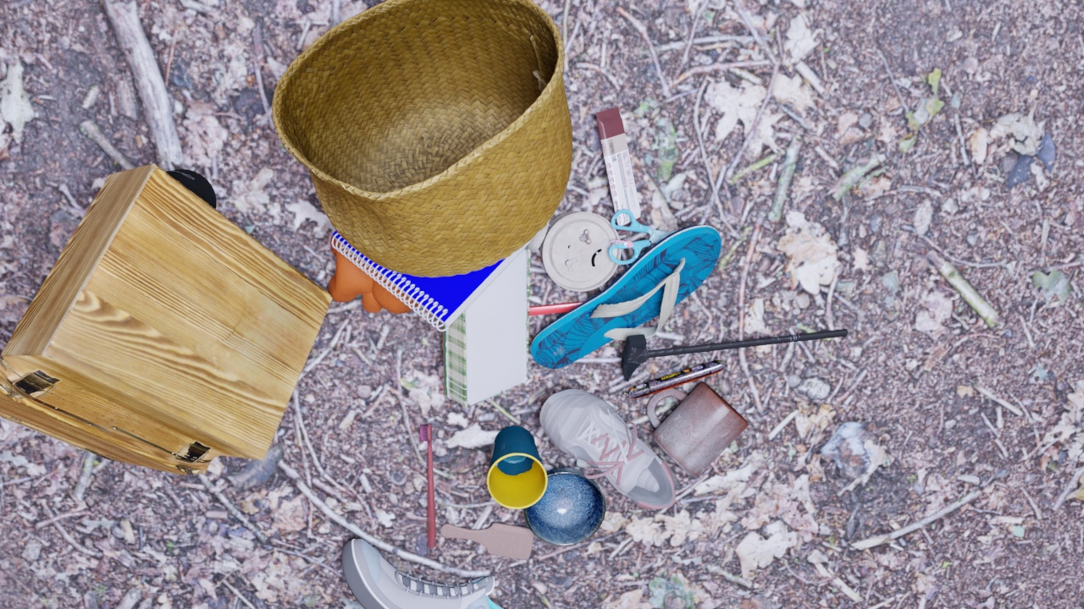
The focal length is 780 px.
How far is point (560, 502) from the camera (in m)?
1.074
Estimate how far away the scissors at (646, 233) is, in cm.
102.2
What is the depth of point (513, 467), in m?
1.014
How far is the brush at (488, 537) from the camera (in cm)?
113.8
